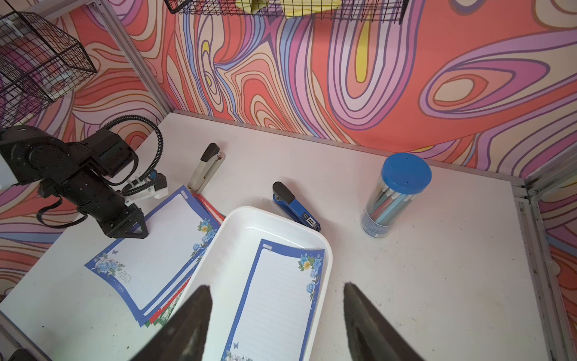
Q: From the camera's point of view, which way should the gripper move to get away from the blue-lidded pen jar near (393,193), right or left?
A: left
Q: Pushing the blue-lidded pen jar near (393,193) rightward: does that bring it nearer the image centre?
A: no
